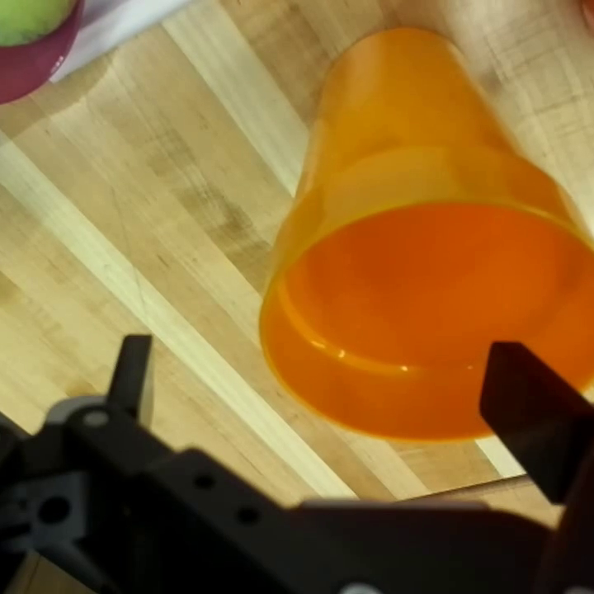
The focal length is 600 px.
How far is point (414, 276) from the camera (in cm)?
20.7
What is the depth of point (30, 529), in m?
0.111
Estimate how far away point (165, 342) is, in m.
0.404
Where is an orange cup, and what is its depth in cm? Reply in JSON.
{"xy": [440, 261], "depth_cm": 20.4}
